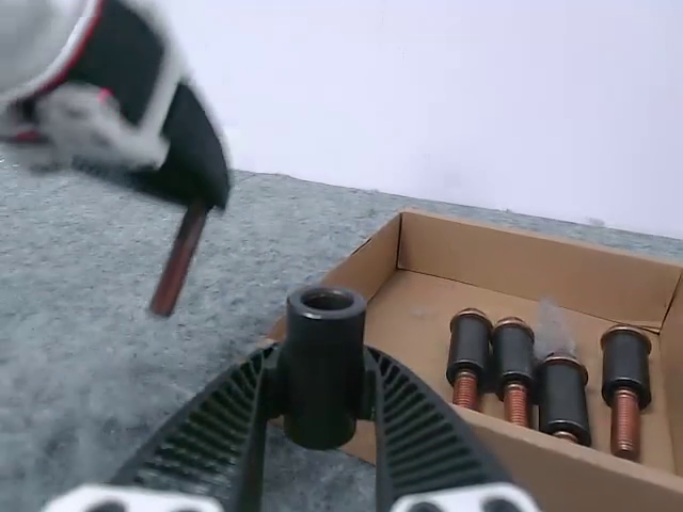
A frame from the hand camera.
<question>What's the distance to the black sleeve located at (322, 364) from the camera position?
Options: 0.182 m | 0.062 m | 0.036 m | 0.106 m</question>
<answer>0.106 m</answer>
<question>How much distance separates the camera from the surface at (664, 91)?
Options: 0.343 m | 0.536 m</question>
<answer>0.343 m</answer>
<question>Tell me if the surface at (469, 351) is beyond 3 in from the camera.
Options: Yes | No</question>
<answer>Yes</answer>
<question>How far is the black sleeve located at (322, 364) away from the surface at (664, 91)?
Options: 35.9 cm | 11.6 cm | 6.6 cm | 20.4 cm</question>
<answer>35.9 cm</answer>
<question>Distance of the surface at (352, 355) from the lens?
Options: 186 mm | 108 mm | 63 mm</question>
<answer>108 mm</answer>
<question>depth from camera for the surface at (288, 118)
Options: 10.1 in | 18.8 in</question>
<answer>18.8 in</answer>
